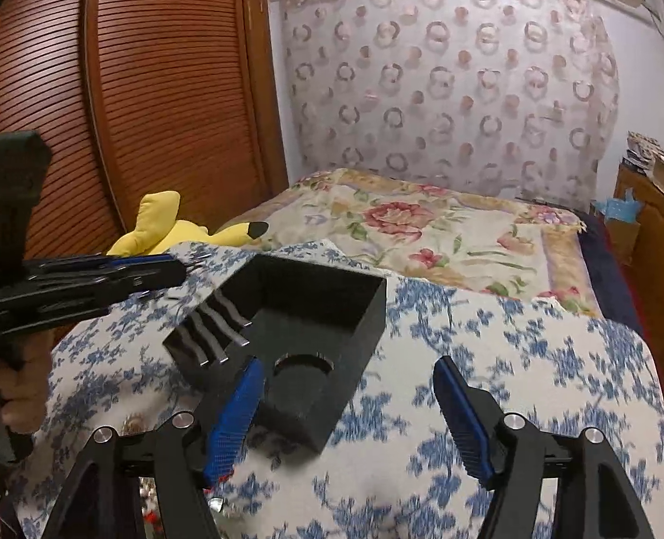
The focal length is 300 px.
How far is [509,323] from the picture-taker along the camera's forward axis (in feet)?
0.786

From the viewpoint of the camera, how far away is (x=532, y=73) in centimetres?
121.3

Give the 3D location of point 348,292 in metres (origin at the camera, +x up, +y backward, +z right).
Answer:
(-0.019, -0.246, 0.014)

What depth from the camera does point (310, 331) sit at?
0.265 meters

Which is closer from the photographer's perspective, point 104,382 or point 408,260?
point 104,382

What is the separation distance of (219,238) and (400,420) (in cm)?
66.8

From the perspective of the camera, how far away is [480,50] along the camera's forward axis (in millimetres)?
1295

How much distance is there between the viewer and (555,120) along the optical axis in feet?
4.225

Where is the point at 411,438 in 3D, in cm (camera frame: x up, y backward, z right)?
(-11.2, -17.1, 5.2)

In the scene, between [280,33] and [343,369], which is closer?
[343,369]

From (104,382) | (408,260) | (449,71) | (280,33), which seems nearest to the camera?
(104,382)

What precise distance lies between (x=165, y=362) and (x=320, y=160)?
7.219 ft

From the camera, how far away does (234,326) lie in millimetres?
256

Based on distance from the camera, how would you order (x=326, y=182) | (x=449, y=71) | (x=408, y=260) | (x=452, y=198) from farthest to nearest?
(x=449, y=71) > (x=326, y=182) > (x=452, y=198) > (x=408, y=260)

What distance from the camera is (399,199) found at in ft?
4.024

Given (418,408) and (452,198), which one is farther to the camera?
(452,198)

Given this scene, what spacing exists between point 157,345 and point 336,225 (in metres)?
0.845

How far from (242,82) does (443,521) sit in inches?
56.75

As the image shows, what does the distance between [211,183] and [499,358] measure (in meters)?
1.152

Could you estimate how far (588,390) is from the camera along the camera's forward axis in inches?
6.35

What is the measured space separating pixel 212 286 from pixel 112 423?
20.4 centimetres

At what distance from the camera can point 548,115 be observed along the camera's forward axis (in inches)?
51.29

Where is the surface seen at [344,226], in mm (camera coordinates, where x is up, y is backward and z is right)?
(151, -1053, 44)
